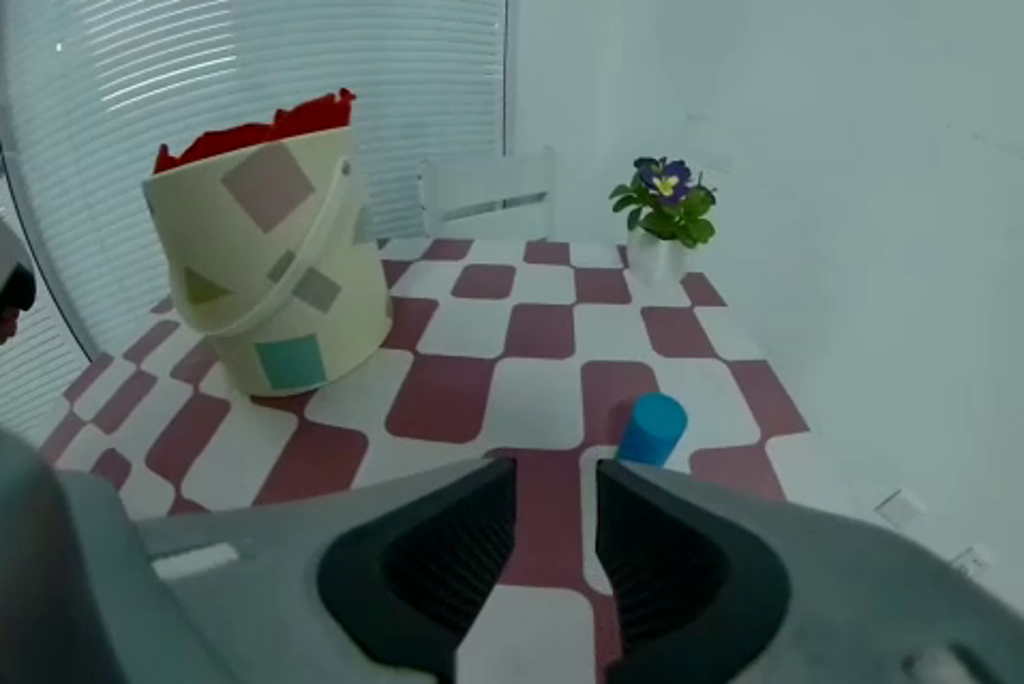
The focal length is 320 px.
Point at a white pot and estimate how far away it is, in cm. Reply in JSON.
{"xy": [658, 260], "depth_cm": 36.5}
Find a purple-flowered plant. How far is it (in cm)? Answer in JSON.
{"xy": [658, 202], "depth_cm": 31.4}
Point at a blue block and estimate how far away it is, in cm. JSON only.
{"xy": [658, 419], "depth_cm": 16.1}
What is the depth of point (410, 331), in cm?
29.8
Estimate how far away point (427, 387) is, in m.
0.243
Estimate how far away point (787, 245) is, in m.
0.541
